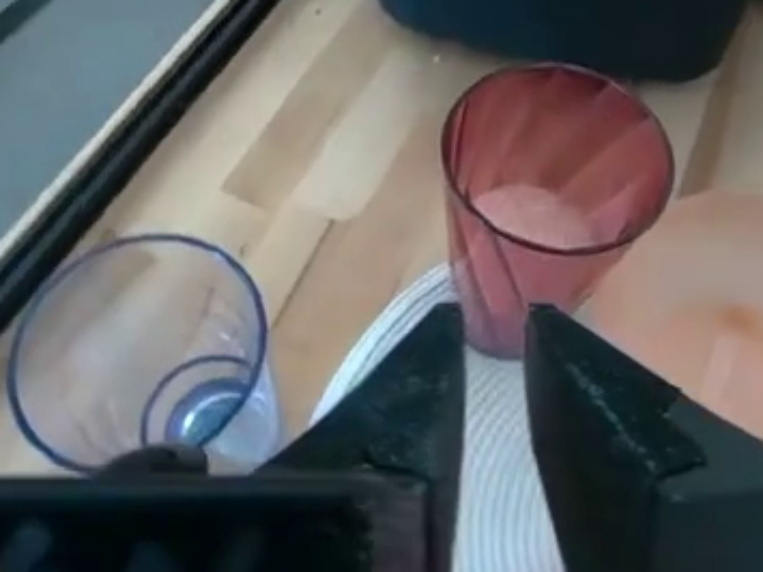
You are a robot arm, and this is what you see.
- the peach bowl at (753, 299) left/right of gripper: right
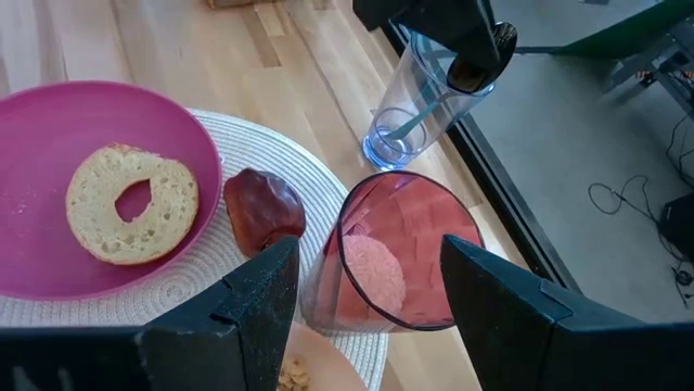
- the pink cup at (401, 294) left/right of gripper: right
